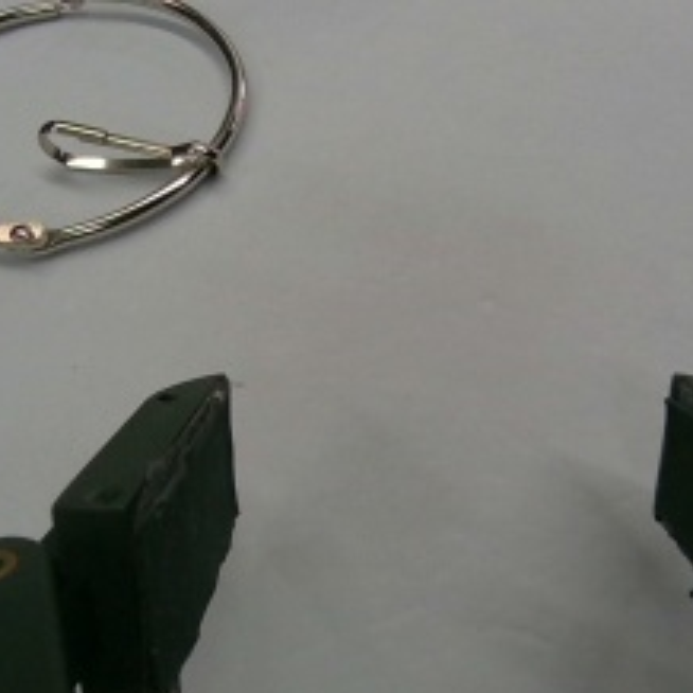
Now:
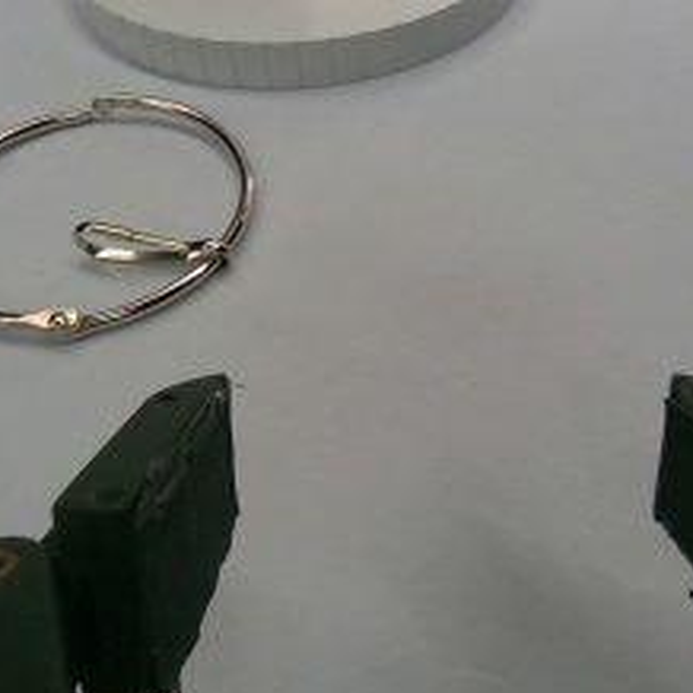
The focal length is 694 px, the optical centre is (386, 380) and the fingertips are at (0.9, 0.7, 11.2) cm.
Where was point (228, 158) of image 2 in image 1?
[217, 55]
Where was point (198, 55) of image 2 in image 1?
out of view
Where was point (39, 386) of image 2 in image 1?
[0, 309]
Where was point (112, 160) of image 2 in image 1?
[85, 58]
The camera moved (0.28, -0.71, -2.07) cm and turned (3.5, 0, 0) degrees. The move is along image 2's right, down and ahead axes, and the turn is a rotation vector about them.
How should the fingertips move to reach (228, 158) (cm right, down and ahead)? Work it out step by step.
In image 1: (217, 55)
Lens distortion: small
Corrected for the turn = (217, 55) rotated by (-3.5, 0, 0) degrees = (221, 105)
Shift in y = 105 - 158 = -53 px
Pixels from centre = 105 - 380 = -275 px
Depth = (focal length * move down - pixels from centre * move ahead) / shift = (694 * (-0.71) - (-275) * (-2.07)) / (-53) = (-492.74 - 569.25) / (-53) = -1061.99 / (-53) = 20.0 cm
Right of the camera = (x - centre x) * depth / focal length = (228 - 386) * 20.0 / 694 = -4.6 cm
Down from the camera = (y - centre y) * depth / focal length = (158 - 380) * 20.0 / 694 = -6.4 cm
Offset = (right, down, depth) - fingertips = (-4.6, -6.4, 20.0) - (0.9, 0.7, 11.2) = (-5.5, -7.1, 8.8) cm
Between the fingers? no
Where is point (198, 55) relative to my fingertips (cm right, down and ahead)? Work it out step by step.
In image 1: out of view, so can't triangulate
Depth ~ 21.2 cm
Right of the camera = (x - centre x) * depth / focal length = (198 - 386) * 21.2 / 694 = -5.7 cm
Down from the camera = (y - centre y) * depth / focal length = (55 - 380) * 21.2 / 694 = -9.9 cm
Offset = (right, down, depth) - fingertips = (-5.7, -9.9, 21.2) - (0.9, 0.7, 11.2) = (-6.6, -10.6, 10.0) cm
Between the fingers? no
